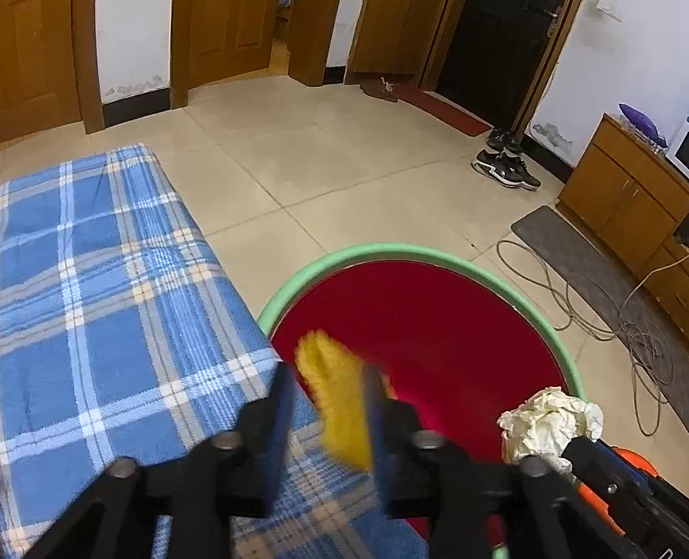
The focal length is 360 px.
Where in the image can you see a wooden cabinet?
[654, 223]

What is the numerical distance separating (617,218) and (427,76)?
1823mm

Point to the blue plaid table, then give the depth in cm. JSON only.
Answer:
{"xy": [78, 259], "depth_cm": 18.5}

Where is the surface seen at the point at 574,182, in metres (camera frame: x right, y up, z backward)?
(1.147, 0.484, -1.448)

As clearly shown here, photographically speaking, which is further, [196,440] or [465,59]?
[465,59]

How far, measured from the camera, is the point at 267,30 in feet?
6.16

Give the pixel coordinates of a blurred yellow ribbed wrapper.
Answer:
(337, 402)

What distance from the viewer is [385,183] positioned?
1.36 meters

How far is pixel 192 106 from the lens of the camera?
1.54 meters

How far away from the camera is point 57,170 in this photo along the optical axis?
0.753 feet

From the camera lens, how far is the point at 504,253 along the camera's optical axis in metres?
1.23

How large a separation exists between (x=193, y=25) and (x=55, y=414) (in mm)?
2052

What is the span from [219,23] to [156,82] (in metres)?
0.60

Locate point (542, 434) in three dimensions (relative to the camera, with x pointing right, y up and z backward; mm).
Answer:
(98, -76, -142)

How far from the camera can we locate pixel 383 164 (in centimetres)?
146.2

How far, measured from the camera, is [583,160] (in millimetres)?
1362

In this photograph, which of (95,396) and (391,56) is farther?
(391,56)

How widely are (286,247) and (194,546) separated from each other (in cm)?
99.7

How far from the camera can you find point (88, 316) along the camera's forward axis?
0.543 ft

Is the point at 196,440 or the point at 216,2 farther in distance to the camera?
the point at 216,2

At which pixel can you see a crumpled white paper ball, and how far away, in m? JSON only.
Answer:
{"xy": [548, 422], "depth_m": 0.144}
